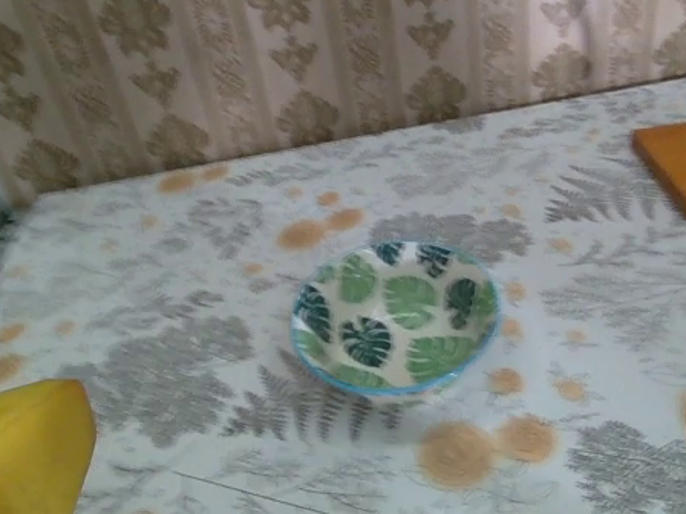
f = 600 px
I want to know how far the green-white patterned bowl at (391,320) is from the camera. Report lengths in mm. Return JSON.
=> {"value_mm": 400}
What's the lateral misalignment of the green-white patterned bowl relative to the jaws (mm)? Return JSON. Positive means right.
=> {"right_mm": 7}
